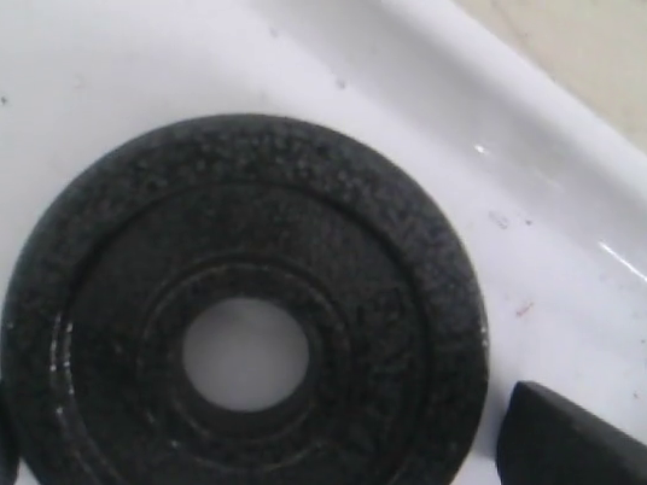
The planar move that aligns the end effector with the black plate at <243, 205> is 3 millimetres left and 47 millimetres up.
